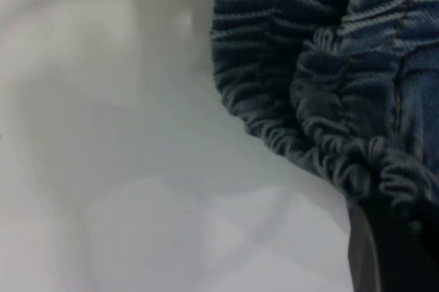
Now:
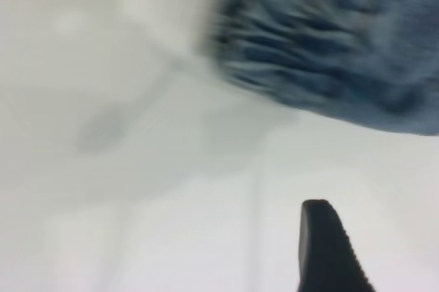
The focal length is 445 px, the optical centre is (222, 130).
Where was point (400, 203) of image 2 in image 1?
out of view
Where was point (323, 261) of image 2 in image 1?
on the gripper
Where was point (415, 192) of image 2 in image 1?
out of view
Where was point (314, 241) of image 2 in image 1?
on the gripper
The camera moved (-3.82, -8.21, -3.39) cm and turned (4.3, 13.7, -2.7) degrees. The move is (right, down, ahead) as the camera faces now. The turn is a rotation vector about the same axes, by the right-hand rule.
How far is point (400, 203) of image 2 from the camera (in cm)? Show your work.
In image 1: out of view, so can't triangulate
Depth ≈ 26.7 cm
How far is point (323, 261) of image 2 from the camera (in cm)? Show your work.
In image 1: it moves with the camera, so can't triangulate
Depth ≈ 9.4 cm
